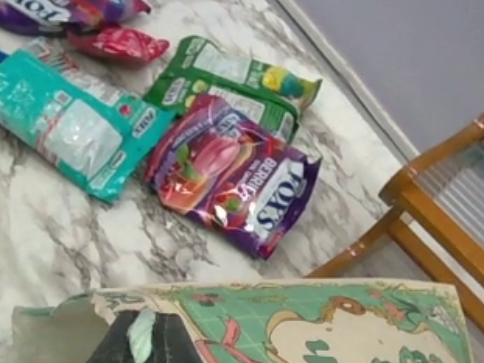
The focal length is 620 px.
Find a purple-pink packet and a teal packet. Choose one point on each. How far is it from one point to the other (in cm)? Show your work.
Purple-pink packet: pixel (220, 170), depth ≈ 56.8 cm
Teal packet: pixel (91, 134), depth ≈ 54.2 cm
Gap across the image ≈ 11.9 cm
Depth gap = 56.8 - 54.2 = 2.6 cm
Straight-line distance = √(gap across the image² + depth gap²) = √(11.9² + 2.6²) = 12.2 cm
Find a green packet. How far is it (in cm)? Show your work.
Pixel: (263, 92)
Edge pixels: (167, 67), (298, 115)
Apparent span = √((298 - 167)² + (115 - 67)²) = 140 px
True span ≈ 15.0 cm
Distance from the camera = focal length · true span / apparent span = 620 · 15.0 / 140 = 66.4 cm
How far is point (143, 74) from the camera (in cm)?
66.1
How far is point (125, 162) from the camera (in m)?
0.56
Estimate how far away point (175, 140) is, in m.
0.58
